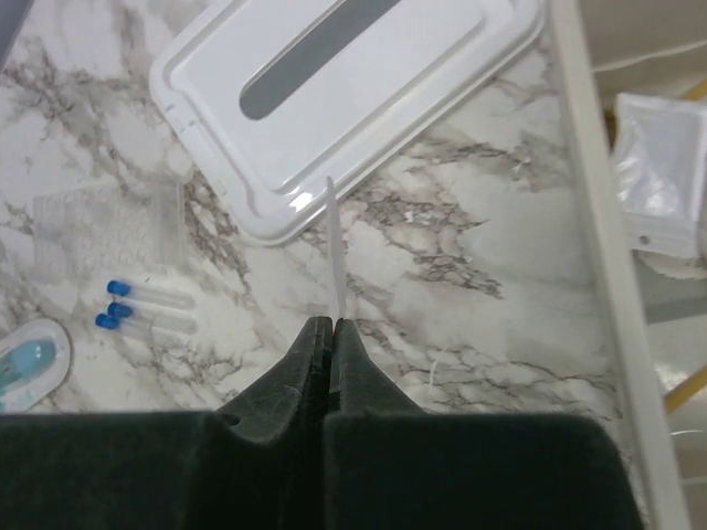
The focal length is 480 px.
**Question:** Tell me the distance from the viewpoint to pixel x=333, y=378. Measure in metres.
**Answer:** ~0.096 m

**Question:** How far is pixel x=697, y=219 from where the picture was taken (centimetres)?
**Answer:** ~31.1 cm

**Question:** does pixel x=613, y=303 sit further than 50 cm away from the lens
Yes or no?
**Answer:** No

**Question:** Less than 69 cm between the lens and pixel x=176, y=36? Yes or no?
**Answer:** Yes

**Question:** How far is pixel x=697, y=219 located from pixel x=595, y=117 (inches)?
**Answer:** ~6.5 in

